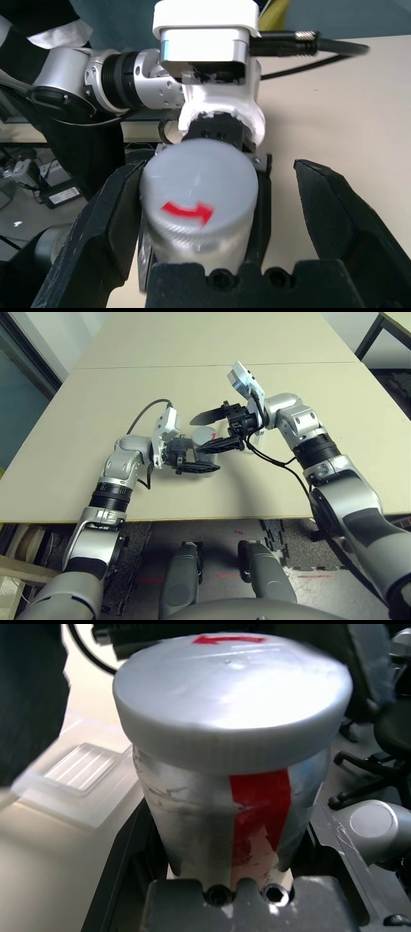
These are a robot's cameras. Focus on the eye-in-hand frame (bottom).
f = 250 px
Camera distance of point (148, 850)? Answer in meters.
It's about 0.082 m away.
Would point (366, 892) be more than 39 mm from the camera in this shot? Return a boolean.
true
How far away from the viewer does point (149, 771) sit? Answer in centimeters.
Approximately 6.3 cm.
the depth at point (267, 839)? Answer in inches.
I'd estimate 2.7 in.
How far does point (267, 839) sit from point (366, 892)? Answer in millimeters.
About 29 mm, straight-line.
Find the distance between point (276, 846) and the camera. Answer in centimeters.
I'd say 7.3 cm.
